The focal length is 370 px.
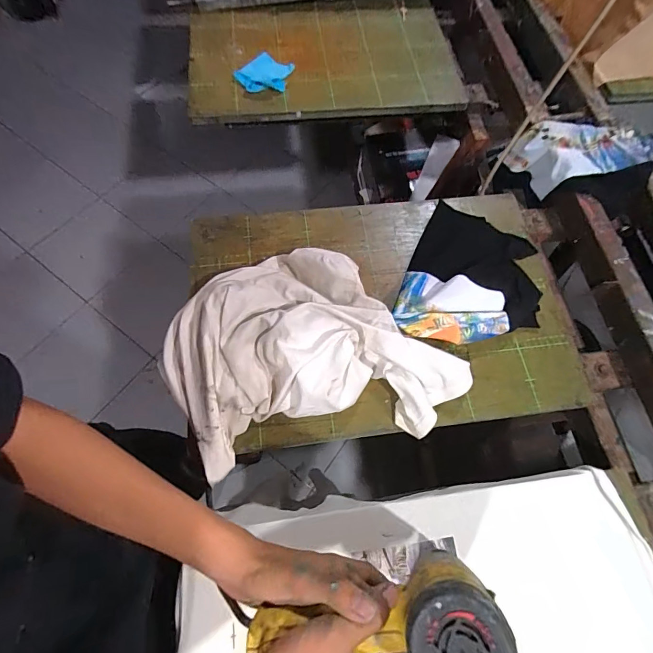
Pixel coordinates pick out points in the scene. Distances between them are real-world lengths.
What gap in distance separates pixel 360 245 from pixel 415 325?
0.578 ft

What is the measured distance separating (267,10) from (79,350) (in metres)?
1.317

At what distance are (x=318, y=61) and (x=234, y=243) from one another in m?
0.537

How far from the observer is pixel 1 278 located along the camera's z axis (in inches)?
60.23

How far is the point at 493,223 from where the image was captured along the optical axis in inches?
25.26

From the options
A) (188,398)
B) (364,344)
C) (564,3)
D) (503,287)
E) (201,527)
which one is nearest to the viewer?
(201,527)

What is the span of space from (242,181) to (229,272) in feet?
4.845

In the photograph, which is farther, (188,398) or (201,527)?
(188,398)

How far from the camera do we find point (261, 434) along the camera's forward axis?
0.512 meters

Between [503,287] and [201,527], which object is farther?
[503,287]

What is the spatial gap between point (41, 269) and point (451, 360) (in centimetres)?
183.1

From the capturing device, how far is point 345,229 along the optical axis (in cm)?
63.9

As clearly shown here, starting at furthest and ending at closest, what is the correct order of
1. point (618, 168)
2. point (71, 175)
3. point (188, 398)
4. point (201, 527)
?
point (71, 175) > point (618, 168) > point (188, 398) > point (201, 527)

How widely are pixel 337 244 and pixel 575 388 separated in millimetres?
428

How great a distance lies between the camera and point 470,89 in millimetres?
788

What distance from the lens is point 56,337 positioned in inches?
57.38

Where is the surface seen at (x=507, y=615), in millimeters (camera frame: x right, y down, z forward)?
(232, 369, 480)

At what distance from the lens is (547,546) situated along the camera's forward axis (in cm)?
50.1

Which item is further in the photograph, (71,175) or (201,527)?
(71,175)

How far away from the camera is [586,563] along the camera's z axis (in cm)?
49.0

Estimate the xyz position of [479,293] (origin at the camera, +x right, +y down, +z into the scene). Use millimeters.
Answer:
(234, -52, 562)

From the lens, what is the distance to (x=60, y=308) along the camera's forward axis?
1.529 metres

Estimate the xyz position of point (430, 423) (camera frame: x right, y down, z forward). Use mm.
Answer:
(140, 129, 498)
